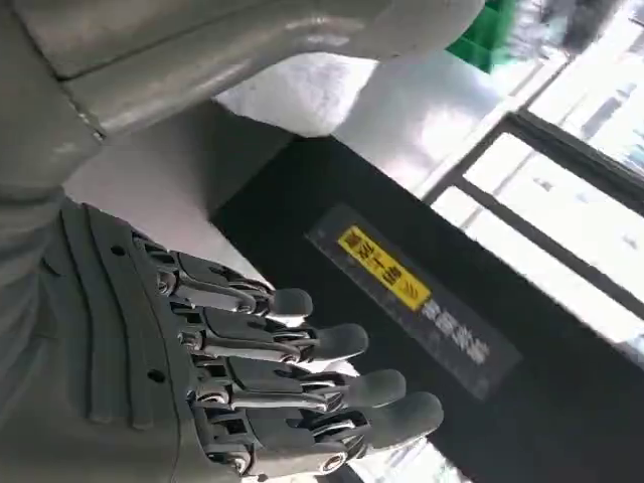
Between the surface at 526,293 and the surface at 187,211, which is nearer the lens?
The surface at 526,293.
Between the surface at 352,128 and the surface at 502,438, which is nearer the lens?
The surface at 502,438.
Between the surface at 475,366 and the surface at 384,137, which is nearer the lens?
The surface at 475,366.
